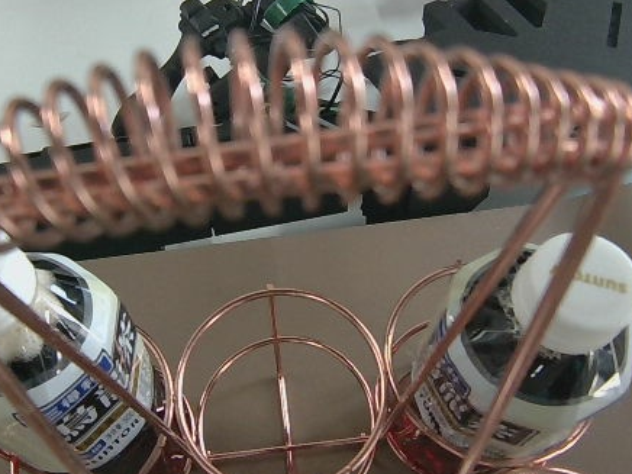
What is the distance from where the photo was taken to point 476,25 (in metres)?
0.526

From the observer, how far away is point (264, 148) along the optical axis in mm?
79

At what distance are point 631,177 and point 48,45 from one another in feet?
1.859

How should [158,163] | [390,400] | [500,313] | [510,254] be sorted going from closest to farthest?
[158,163] < [510,254] < [500,313] < [390,400]

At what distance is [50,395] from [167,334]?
19.7 centimetres

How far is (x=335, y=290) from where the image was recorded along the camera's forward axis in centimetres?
42.1

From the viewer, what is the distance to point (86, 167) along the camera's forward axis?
0.261ft

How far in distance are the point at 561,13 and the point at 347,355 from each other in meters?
0.313

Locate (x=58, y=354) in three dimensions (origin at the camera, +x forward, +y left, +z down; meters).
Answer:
(0.209, 0.081, 0.037)

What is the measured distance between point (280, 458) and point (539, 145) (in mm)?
322

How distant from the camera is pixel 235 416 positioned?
38.2 cm

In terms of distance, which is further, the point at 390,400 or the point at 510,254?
the point at 390,400

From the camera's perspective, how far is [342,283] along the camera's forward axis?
42.4 cm

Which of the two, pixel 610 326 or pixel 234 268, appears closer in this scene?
pixel 610 326

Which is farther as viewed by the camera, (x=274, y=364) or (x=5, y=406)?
(x=274, y=364)

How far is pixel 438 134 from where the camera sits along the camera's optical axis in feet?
0.264

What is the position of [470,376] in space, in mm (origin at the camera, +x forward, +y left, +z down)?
(216, -49, 44)

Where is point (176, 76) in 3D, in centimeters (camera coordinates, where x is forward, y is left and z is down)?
(56.0, 11.8, -13.6)

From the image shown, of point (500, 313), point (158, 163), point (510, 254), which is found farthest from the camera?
point (500, 313)

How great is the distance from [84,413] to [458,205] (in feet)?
1.015

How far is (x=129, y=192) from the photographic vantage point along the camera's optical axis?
7.8 cm

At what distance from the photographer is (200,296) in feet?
1.370
